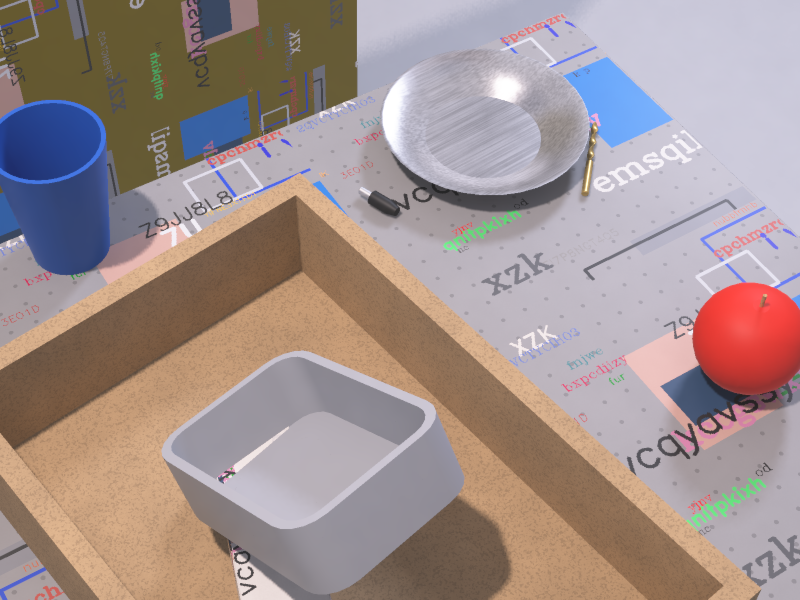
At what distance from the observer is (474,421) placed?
0.85 meters

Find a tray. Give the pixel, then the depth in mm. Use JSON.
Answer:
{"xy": [316, 468], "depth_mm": 774}

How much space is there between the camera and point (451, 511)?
82.9cm

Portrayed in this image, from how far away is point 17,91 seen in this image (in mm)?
1312

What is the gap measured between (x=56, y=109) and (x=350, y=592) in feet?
1.18

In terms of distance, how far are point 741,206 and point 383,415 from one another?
364mm

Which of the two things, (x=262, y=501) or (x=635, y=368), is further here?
(x=635, y=368)

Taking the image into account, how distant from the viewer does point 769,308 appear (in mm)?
850

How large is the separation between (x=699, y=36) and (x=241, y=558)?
1623 mm

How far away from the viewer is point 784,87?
2122mm

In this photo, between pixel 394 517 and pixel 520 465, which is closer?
pixel 394 517

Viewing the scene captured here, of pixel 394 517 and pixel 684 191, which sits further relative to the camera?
pixel 684 191

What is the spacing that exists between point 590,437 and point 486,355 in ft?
0.26

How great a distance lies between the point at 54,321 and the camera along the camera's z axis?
2.690ft

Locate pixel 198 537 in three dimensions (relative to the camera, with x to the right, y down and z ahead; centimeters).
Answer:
(-11.6, 13.6, 81.5)

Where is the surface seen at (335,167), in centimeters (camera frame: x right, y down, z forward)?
(-4.6, -9.4, 100.6)

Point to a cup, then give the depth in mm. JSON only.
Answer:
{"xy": [64, 204], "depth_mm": 876}

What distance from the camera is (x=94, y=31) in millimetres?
1314

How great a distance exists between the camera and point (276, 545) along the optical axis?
68.7cm
